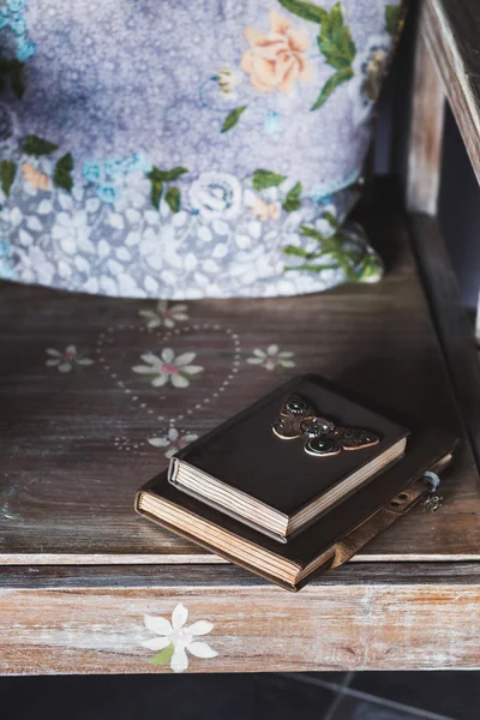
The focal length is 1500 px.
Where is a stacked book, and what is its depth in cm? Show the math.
Location: (297, 481)
Endpoints: (143, 515), (455, 443)
Apparent size = √((455 - 143)² + (515 - 443)²) = 320 px
True size ≈ 22.8 cm
Distance from the camera = focal length × true size / apparent size = 1500 × 22.8 / 320 = 106.9 cm
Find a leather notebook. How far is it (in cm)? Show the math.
Location: (318, 532)
Endpoints: (143, 515), (448, 462)
Apparent size = √((448 - 143)² + (515 - 462)²) = 310 px
True size ≈ 21.7 cm
Distance from the camera = focal length × true size / apparent size = 1500 × 21.7 / 310 = 105.0 cm
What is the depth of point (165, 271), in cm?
131.3
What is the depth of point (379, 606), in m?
1.06
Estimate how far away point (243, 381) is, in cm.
123.1
